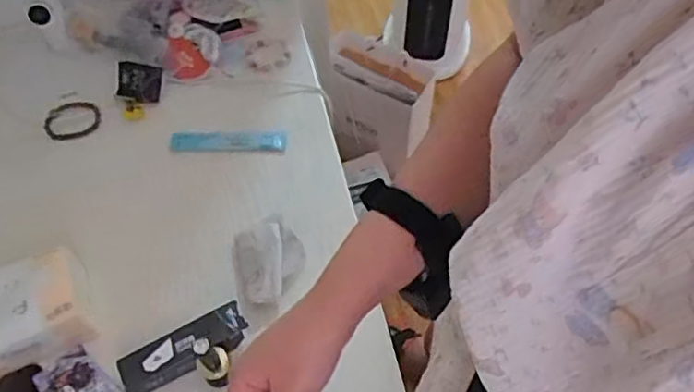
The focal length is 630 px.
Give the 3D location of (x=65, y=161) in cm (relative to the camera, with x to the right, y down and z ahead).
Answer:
(-37.0, -4.5, 82.8)

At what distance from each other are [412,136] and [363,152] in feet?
0.716

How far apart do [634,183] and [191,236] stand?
600 mm

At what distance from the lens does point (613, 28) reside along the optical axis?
23.2 cm

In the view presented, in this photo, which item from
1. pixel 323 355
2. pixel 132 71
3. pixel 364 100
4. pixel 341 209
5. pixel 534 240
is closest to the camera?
pixel 534 240

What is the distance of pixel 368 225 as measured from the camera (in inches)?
17.63

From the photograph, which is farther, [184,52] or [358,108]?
[358,108]

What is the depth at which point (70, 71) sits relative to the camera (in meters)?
0.894

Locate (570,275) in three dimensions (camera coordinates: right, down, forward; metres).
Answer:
(0.104, 0.037, 0.294)

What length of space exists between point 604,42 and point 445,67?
5.842ft

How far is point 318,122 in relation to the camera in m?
0.869

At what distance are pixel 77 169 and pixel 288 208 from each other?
11.13 inches

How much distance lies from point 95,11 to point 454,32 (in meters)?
1.214

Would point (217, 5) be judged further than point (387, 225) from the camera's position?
Yes

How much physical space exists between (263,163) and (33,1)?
16.23 inches

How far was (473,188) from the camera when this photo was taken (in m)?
0.440

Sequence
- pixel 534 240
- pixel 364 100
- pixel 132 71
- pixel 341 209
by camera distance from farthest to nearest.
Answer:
pixel 364 100, pixel 132 71, pixel 341 209, pixel 534 240

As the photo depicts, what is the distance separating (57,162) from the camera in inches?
32.59

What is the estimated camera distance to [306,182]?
80.7 cm

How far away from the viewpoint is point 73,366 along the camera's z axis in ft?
2.271

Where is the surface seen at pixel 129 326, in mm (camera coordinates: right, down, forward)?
(-241, 145, 699)

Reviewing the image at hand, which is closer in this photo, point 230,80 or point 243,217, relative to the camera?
point 243,217

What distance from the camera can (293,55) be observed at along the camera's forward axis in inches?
36.06
